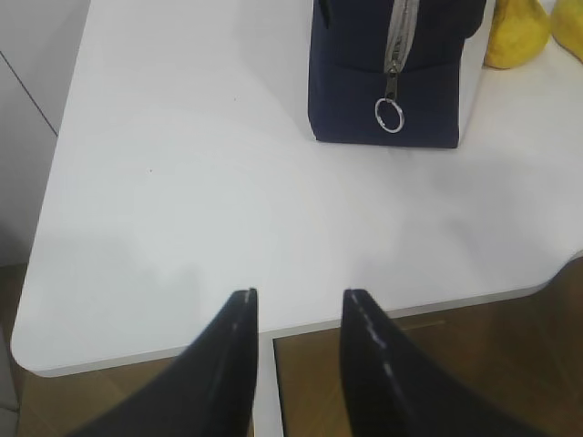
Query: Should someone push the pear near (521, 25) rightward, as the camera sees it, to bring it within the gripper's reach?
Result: no
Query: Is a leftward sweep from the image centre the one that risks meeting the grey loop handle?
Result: no
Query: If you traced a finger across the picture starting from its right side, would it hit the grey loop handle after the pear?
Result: yes
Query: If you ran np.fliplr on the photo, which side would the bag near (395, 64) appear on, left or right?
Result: left
